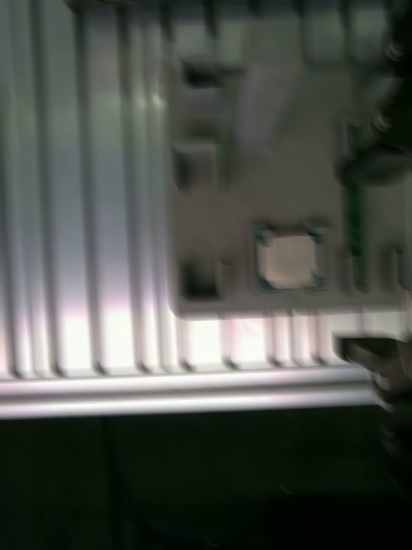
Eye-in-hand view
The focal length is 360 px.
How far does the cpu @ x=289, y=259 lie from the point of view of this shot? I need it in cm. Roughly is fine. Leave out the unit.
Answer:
30
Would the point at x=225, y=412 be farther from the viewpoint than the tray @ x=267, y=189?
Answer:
yes
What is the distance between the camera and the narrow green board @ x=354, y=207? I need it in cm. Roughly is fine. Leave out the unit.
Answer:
29
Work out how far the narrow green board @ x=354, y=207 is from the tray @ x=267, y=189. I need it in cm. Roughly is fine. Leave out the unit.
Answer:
7
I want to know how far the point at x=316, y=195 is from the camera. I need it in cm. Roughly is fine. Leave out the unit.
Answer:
31
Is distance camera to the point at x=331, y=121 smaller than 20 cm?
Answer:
no
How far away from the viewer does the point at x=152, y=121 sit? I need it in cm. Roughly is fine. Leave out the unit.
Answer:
32
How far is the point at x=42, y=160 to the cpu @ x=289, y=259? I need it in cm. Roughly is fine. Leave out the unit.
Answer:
24
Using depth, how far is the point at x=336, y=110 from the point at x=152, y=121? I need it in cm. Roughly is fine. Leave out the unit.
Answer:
16
